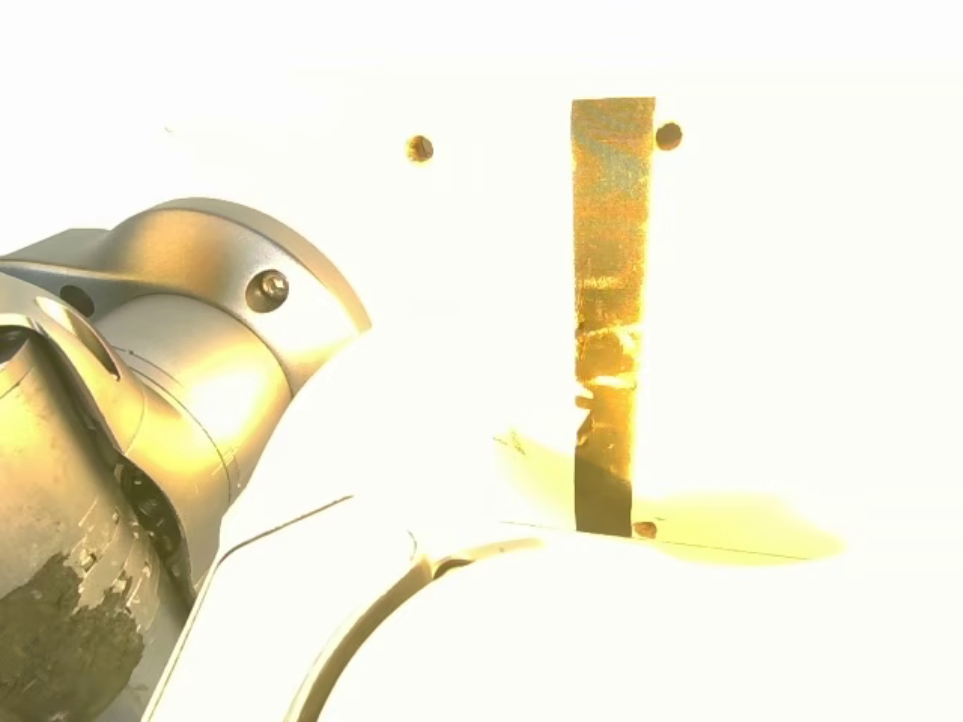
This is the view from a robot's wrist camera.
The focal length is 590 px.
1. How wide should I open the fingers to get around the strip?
0.02 m or so.
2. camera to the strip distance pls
Roughly 0.17 m from the viewpoint.
